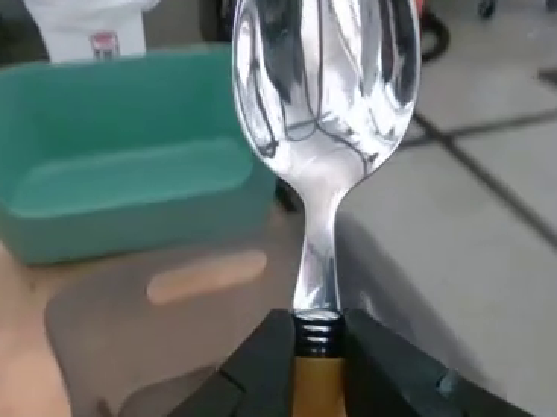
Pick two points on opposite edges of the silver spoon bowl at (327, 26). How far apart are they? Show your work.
True size ≈ 3.4 cm
Edges: (249, 141), (399, 141)
Size in pixels = 399 - 249 = 150 px
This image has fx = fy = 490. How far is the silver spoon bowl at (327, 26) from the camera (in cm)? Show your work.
Distance = focal length * true size / size in pixels = 490 * 3.4 / 150 = 11.1 cm
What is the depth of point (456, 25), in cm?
283.2
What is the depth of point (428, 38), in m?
2.680
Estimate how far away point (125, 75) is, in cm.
36.2
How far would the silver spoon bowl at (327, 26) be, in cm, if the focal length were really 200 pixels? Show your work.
Distance = focal length * true size / size in pixels = 200 * 3.4 / 150 = 4.5 cm
